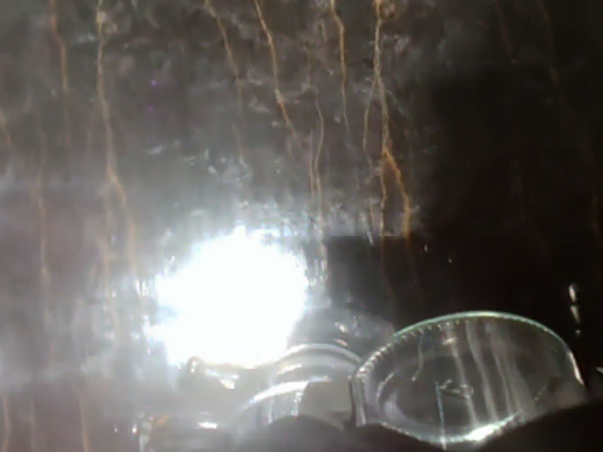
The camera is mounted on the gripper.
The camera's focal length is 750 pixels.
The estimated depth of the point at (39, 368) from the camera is 0.408 m.
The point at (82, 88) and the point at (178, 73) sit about 0.051 m from each other.
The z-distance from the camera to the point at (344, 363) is 0.394 m.
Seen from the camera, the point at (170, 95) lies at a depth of 0.403 m.
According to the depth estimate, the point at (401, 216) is 0.400 m from the camera.
